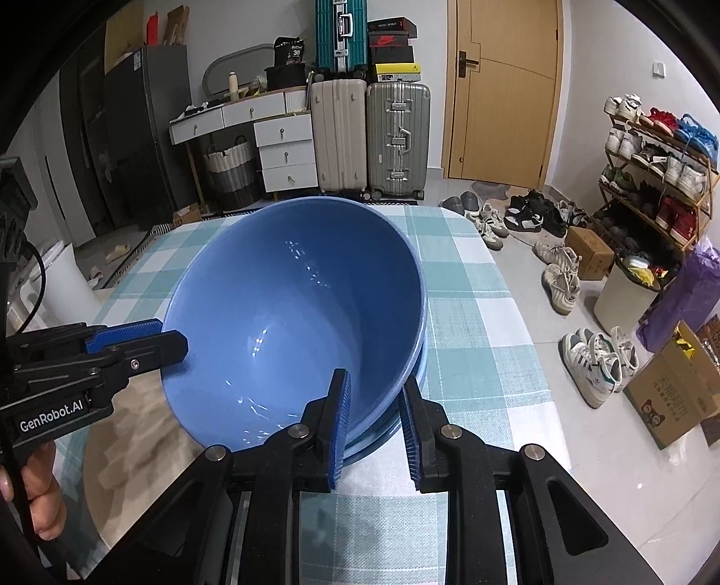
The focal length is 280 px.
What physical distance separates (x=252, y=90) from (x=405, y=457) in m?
2.072

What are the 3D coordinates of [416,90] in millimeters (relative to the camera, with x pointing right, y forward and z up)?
(251, 1211, 1297)

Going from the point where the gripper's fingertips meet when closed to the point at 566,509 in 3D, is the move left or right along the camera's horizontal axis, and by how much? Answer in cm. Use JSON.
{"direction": "right", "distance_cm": 4.7}

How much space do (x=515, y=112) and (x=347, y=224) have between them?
2530 mm

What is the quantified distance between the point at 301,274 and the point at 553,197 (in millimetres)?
2723

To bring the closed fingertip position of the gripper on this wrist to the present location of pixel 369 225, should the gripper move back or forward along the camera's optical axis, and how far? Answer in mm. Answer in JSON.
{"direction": "forward", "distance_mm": 41}

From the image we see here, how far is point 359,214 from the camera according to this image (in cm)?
17.3

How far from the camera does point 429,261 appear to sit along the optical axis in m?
0.412

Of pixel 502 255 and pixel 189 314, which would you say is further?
pixel 502 255

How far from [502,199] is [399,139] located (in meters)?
0.963

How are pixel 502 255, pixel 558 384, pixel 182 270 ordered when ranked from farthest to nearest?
pixel 502 255
pixel 558 384
pixel 182 270

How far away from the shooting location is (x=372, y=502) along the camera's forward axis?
186mm

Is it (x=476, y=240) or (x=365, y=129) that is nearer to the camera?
(x=476, y=240)

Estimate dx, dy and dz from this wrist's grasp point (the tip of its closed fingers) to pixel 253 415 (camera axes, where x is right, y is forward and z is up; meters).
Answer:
(-0.079, 0.028, -0.031)

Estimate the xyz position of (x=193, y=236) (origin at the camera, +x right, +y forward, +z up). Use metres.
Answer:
(-0.408, 0.512, 0.170)

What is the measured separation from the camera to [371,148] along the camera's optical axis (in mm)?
1526

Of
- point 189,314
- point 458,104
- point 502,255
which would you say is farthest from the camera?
point 458,104

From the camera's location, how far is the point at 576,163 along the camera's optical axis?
171.7 cm

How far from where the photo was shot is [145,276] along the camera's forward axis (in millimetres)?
417

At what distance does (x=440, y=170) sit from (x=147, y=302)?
2347 mm

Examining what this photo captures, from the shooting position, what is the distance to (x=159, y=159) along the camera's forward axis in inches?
54.24

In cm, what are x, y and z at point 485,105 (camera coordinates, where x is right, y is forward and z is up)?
(92.8, 165.4, 170.1)

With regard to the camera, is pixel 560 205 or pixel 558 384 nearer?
pixel 558 384

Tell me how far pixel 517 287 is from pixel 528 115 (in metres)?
1.835

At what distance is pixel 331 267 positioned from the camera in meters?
0.196

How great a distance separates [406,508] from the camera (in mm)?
182

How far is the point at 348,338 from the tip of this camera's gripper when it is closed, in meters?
0.067
